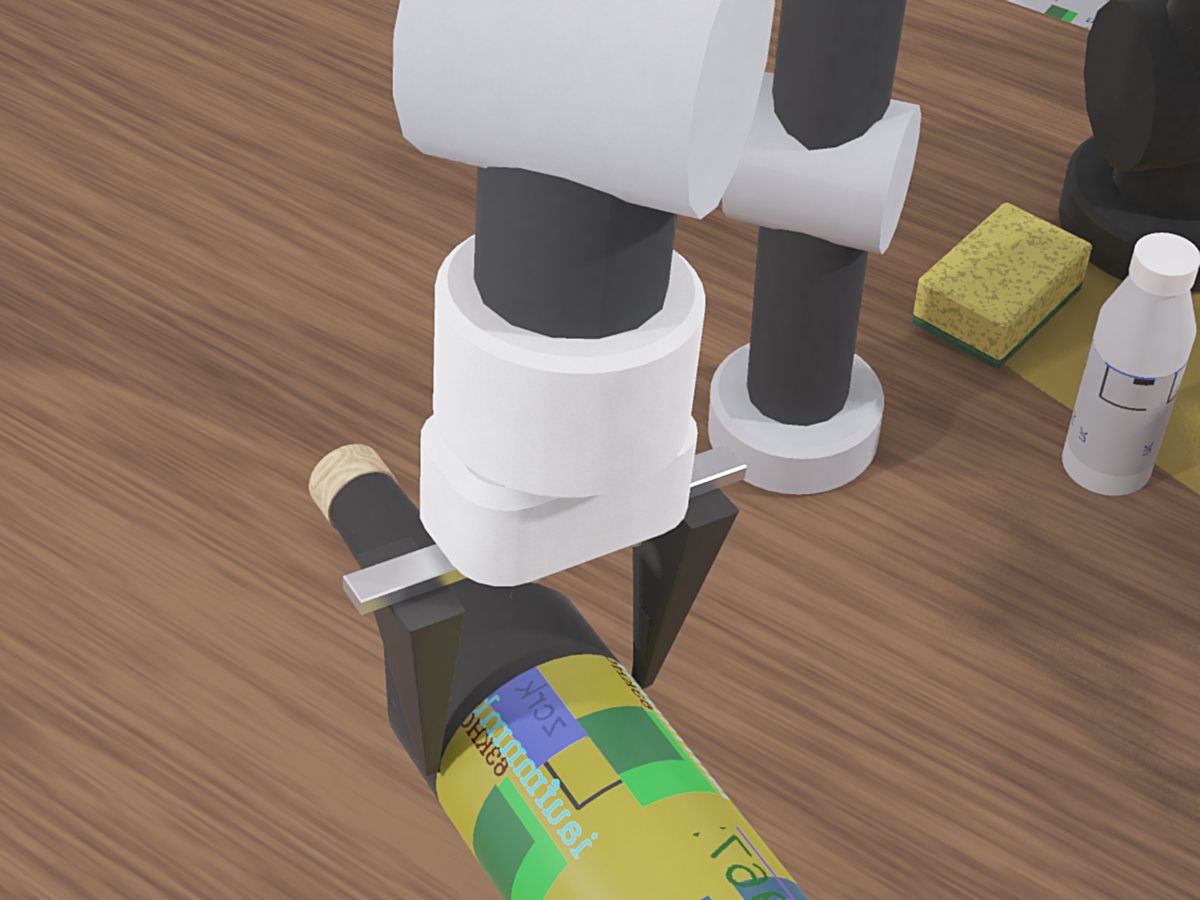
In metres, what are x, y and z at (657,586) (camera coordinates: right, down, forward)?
(0.019, 0.044, 0.600)

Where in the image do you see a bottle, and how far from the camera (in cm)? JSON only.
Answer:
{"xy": [1134, 369], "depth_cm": 89.5}

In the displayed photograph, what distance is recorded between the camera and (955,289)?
1016 mm

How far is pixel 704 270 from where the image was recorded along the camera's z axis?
1.080 m

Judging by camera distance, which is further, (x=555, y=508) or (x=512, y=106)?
(x=555, y=508)

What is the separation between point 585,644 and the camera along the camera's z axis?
61.3 cm

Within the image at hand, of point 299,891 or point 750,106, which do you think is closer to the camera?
point 750,106

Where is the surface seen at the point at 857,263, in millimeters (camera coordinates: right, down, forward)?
(121, -88, 878)

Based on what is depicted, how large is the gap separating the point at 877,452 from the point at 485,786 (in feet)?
1.481

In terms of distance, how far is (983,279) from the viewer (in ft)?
3.352

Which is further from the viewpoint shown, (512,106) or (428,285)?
(428,285)

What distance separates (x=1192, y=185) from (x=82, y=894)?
0.689 metres

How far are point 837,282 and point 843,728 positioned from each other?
0.209m

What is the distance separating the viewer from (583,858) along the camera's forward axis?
21.70 inches

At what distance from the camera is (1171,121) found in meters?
0.983

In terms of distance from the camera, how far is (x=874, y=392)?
3.159ft

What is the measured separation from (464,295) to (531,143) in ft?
0.212

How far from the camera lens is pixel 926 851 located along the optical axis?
819mm
